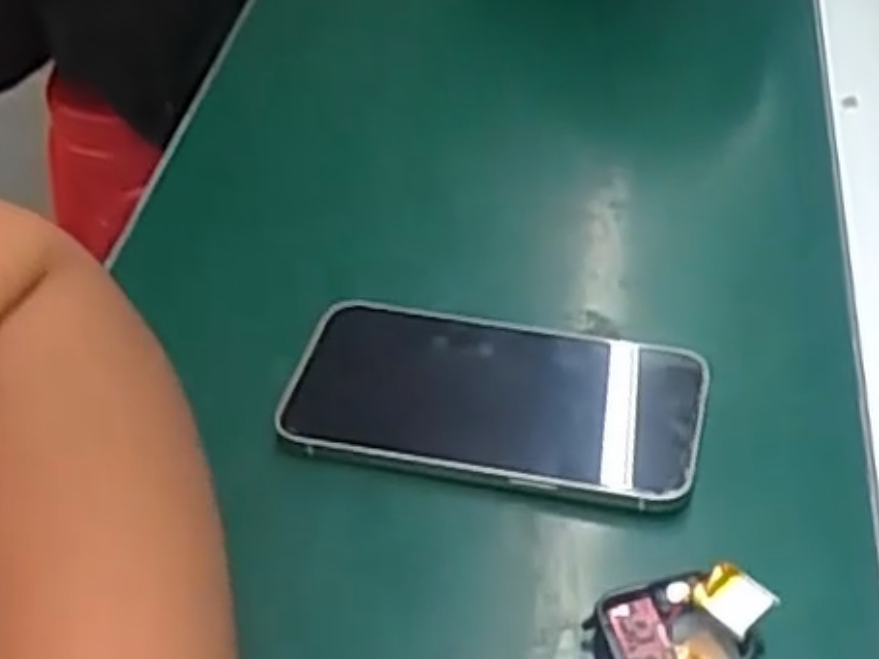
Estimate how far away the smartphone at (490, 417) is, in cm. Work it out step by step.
Edge pixels: (293, 372), (700, 436)
True size parallel to the image plane ≈ 14.5 cm
Size in the image = sqrt((700 - 293)^2 + (436 - 372)^2) = 412 px
Focal length ≈ 1190 px
Depth = focal length * true size / size in the image = 1190 * 14.5 / 412 = 41.9 cm
